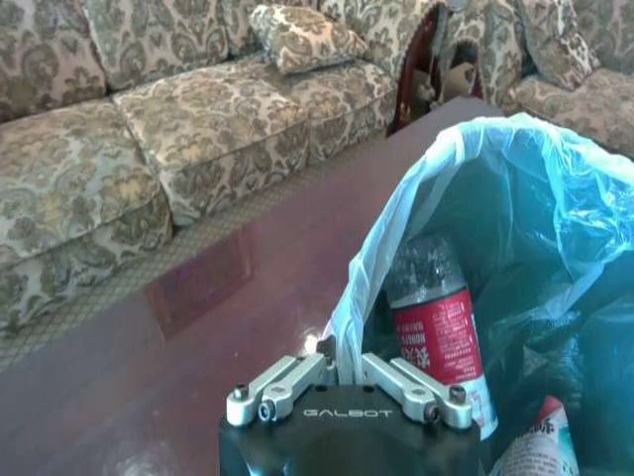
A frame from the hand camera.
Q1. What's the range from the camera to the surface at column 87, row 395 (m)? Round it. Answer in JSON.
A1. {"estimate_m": 0.50}

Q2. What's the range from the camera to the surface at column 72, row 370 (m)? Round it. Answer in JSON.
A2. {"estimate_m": 0.52}

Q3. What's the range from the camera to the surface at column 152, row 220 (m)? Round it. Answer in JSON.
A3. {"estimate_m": 0.96}

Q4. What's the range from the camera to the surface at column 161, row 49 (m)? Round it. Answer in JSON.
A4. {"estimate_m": 1.32}

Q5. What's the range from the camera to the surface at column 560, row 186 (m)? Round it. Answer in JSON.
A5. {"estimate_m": 0.23}

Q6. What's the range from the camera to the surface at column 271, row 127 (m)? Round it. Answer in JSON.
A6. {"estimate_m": 1.13}

